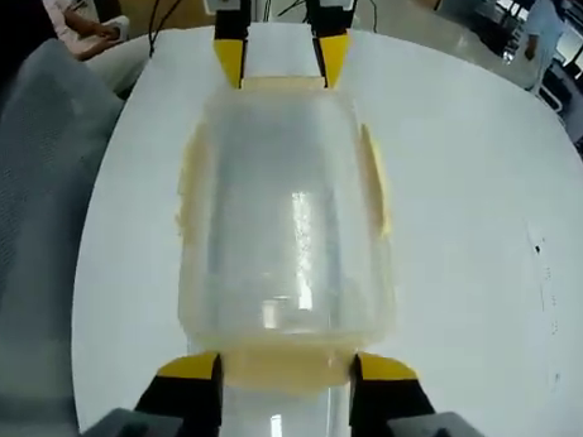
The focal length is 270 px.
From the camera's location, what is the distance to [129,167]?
0.259 meters

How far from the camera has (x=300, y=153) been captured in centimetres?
19.4

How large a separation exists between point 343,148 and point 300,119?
0.042 meters

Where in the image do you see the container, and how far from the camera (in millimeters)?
(285, 219), 179 millimeters

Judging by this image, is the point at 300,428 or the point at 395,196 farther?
the point at 395,196

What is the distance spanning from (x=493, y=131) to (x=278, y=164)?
44.0 cm

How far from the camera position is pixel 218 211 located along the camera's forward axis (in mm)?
178

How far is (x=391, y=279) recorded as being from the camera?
0.229 m

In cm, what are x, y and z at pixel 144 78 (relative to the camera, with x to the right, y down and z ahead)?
(-22.9, -22.4, 33.1)

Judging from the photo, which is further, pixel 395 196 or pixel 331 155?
pixel 395 196

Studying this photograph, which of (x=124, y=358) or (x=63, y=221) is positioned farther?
(x=63, y=221)

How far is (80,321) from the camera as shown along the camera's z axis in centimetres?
18.3

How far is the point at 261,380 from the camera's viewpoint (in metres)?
0.106

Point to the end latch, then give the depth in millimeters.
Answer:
[285, 370], 107 millimeters

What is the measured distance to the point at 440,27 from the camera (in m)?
2.559

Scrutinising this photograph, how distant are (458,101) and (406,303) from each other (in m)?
0.393

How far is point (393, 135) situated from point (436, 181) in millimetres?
80

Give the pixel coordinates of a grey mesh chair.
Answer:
(4, 244)

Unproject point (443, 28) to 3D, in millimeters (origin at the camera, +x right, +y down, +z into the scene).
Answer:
(2144, -2687, 2557)

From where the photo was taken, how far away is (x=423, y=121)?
1.108ft
